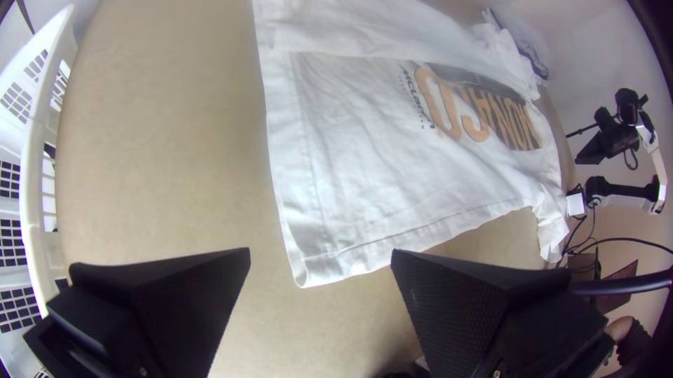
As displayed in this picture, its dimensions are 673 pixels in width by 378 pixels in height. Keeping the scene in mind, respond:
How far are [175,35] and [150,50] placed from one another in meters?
0.032

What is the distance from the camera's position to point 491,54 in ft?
1.068

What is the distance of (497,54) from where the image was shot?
0.334 meters

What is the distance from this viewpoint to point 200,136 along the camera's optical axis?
0.177 metres

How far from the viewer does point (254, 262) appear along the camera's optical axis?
0.561 feet

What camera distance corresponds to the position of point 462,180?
0.790 ft

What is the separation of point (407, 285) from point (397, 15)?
0.360 meters

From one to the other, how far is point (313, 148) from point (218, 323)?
0.510ft

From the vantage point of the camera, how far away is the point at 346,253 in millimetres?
191

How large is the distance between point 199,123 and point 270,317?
0.546 feet

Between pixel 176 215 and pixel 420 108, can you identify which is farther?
pixel 420 108

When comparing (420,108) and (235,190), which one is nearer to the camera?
(235,190)

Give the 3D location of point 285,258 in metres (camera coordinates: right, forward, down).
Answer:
(-0.026, 0.178, 0.049)

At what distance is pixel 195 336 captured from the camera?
0.061 meters

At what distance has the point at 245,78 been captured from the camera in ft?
0.646

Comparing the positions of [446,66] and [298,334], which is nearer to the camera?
[298,334]

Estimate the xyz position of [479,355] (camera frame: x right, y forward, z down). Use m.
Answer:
(0.044, 0.044, 0.045)

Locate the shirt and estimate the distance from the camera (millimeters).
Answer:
(350, 189), 203 millimeters
